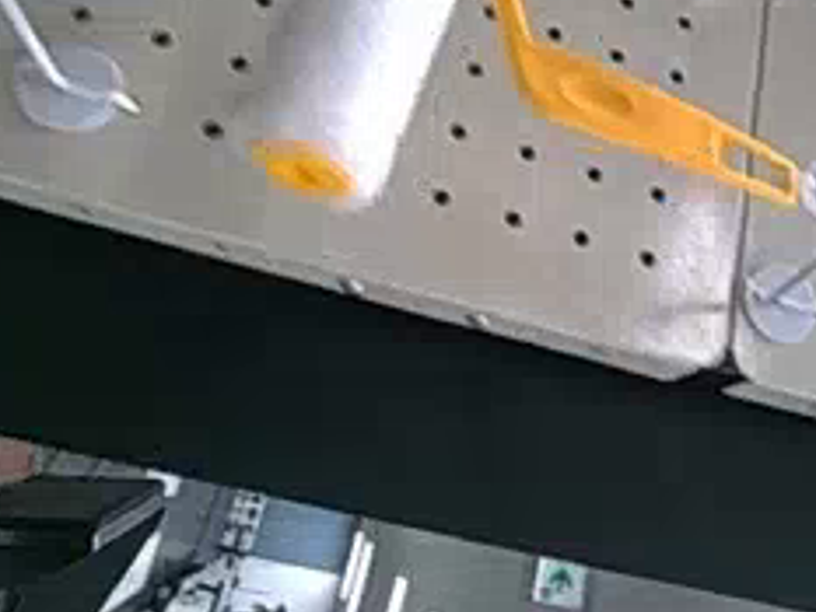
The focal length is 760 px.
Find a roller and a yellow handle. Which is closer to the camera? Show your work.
Roller: pixel (320, 120), depth ≈ 18.2 cm
Yellow handle: pixel (583, 96), depth ≈ 21.9 cm
Compare the depths: 18.2 < 21.9
Closer: roller
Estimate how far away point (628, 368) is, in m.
0.319
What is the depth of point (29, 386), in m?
0.280
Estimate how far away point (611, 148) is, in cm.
32.2
